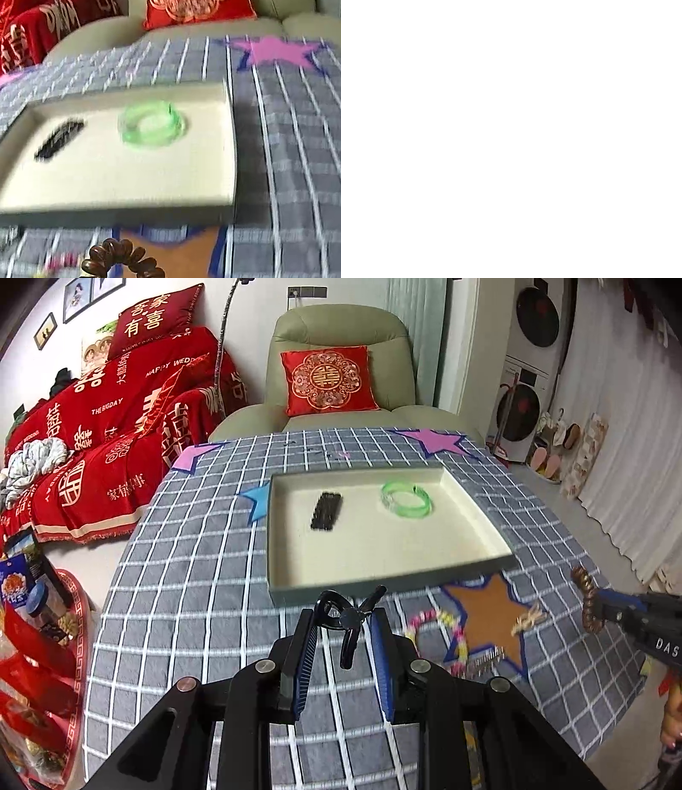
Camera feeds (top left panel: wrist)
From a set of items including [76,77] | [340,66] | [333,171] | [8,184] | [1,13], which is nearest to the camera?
[333,171]

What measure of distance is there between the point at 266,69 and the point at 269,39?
161 mm

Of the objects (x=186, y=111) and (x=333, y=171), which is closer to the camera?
(x=333, y=171)

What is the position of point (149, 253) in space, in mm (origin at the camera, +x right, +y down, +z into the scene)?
(-18, 94, 251)

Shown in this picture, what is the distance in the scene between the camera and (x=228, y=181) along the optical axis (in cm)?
30.6

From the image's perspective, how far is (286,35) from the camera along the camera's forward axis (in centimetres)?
95.0

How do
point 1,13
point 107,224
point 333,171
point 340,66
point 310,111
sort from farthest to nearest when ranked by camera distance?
point 1,13 → point 340,66 → point 310,111 → point 333,171 → point 107,224

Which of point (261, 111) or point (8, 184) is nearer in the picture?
point (8, 184)

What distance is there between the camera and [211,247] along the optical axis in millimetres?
248

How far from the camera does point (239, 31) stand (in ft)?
3.250

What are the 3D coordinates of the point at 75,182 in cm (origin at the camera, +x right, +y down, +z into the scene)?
(-10.4, 4.4, 33.6)

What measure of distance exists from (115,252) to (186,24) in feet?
3.670

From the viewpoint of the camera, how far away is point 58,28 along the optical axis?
1.150m

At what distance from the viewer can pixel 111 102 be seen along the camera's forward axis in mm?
444

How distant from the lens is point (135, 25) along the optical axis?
1172 millimetres

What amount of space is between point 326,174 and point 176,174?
15.7cm

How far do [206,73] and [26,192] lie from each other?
32.7cm

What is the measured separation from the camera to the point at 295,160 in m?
0.320

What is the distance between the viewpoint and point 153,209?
0.254 m

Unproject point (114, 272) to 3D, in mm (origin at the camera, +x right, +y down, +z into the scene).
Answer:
(-47, 107, 241)

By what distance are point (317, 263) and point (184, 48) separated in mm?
490

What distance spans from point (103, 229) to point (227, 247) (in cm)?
11.5
